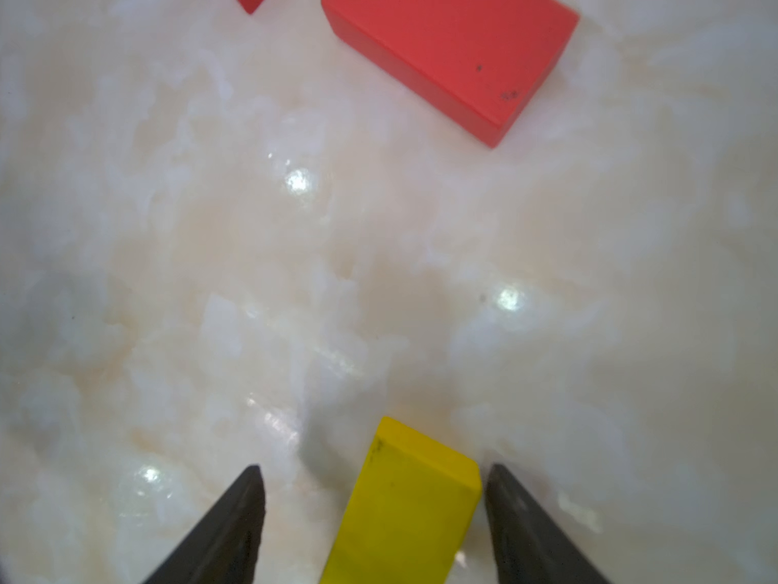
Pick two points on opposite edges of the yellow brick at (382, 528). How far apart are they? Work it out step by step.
Actual size ≈ 2.9 cm
Endpoints: (344, 513), (453, 557)
Size in the image = √((453 - 344)² + (557 - 513)²) = 118 px
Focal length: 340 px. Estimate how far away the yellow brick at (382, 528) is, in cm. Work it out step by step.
Distance = focal length · actual size / size in the image = 340 · 2.9 / 118 = 8.4 cm
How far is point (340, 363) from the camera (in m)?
0.108
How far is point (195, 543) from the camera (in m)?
0.073
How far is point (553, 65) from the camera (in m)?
0.089
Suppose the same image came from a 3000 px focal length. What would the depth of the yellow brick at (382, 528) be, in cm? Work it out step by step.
Distance = focal length · actual size / size in the image = 3000 · 2.9 / 118 = 73.7 cm
